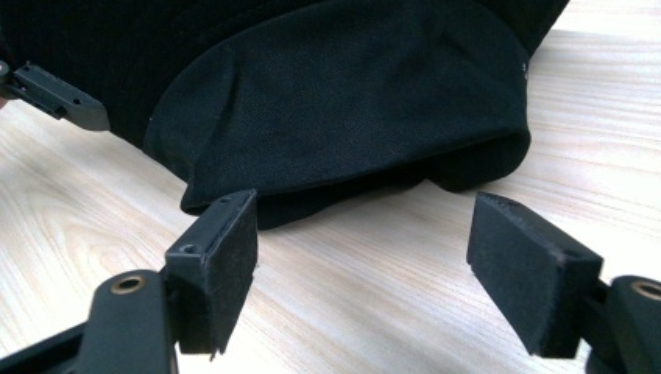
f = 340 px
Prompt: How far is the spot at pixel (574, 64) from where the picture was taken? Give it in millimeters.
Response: About 223 millimeters.

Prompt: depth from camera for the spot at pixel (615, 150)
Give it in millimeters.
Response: About 175 millimeters.

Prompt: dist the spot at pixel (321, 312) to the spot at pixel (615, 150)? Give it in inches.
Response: About 6.8 inches.

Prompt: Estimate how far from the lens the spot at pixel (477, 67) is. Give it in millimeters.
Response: About 156 millimeters.

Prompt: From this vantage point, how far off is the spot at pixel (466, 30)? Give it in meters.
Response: About 0.156 meters.

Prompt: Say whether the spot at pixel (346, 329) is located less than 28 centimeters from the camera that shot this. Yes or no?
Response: Yes.

